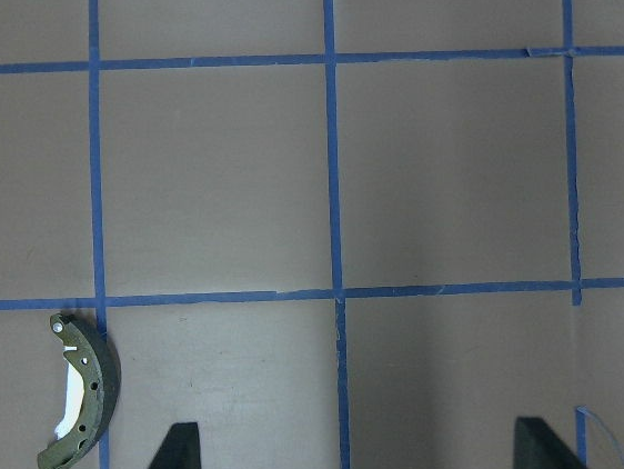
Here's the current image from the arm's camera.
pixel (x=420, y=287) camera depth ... 520 mm.
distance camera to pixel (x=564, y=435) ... 515 mm.
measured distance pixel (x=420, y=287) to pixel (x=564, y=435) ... 209 mm.
